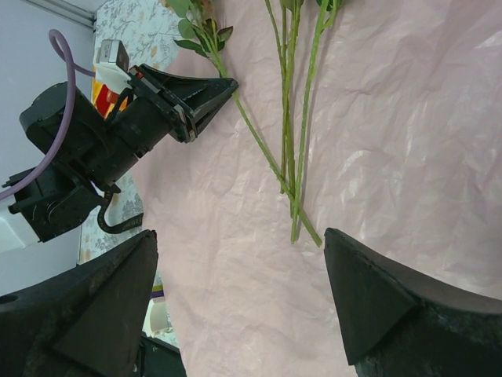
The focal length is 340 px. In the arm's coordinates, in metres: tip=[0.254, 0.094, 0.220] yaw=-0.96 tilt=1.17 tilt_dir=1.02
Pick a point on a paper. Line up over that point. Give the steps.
Paper: pixel (438, 178)
Going straight down, the gripper lands at: (405, 234)
Offset right in the picture ≈ 0.032 m
Offset up in the picture ≈ 0.045 m
Picture right, in the arm's axes = (cos(yaw), sin(yaw)) = (cos(-0.96), sin(-0.96)) = (0.574, -0.819)
Picture up, in the arm's axes = (-sin(yaw), cos(yaw)) = (0.819, 0.574)
Move = offset right × picture right + offset up × picture up = 0.032 × (0.574, -0.819) + 0.045 × (0.819, 0.574) = (0.055, 0.000) m
New position = tip + move = (0.254, 0.094) + (0.055, 0.000) = (0.309, 0.094) m
Length of the move = √(0.055² + 0.000²) = 0.055 m
Lined up already (within 0.02 m)? 0.055 ≥ 0.02, so no
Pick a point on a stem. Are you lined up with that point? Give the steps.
Stem: pixel (321, 23)
Going straight down, the gripper lands at: (405, 234)
Offset right in the picture ≈ -0.062 m
Offset up in the picture ≈ 0.219 m
Picture right, in the arm's axes = (cos(yaw), sin(yaw)) = (cos(-0.96), sin(-0.96)) = (0.574, -0.819)
Picture up, in the arm's axes = (-sin(yaw), cos(yaw)) = (0.819, 0.574)
Move = offset right × picture right + offset up × picture up = -0.062 × (0.574, -0.819) + 0.219 × (0.819, 0.574) = (0.144, 0.176) m
New position = tip + move = (0.254, 0.094) + (0.144, 0.176) = (0.398, 0.270) m
Length of the move = √(0.144² + 0.176²) = 0.227 m
Lined up (within 0.02 m)? 0.227 ≥ 0.02, so no
